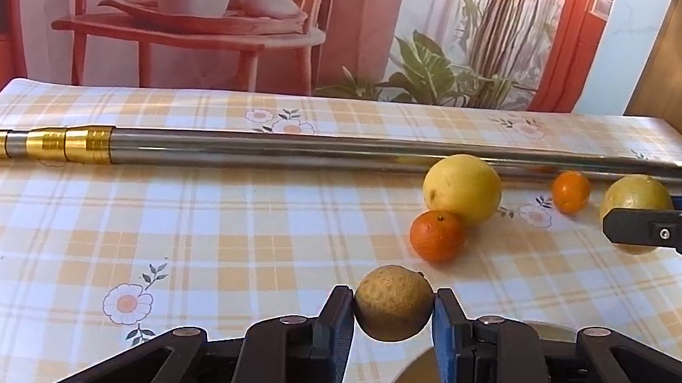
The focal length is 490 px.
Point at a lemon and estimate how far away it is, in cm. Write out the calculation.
Position in the image: (461, 185)
Edge pixels: (427, 172), (499, 203)
Size in pixels = √((499 − 427)² + (203 − 172)²) = 78 px
Physical size ≈ 5.8 cm
Distance = focal length × physical size ÷ size in pixels = 490 × 5.8 ÷ 78 = 36.4 cm
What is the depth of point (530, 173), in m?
0.439
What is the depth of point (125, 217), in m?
0.302
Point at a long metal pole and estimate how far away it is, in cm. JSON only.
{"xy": [80, 144], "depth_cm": 32.4}
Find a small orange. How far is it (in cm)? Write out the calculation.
Position in the image: (436, 232)
Edge pixels: (409, 237), (465, 237)
Size in pixels = 465 − 409 = 56 px
Physical size ≈ 3.9 cm
Distance = focal length × physical size ÷ size in pixels = 490 × 3.9 ÷ 56 = 34.1 cm
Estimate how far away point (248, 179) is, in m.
0.365
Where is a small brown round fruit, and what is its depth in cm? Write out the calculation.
Position in the image: (393, 296)
Edge pixels: (394, 265), (394, 341)
Size in pixels = 341 − 265 = 76 px
Physical size ≈ 2.2 cm
Distance = focal length × physical size ÷ size in pixels = 490 × 2.2 ÷ 76 = 14.2 cm
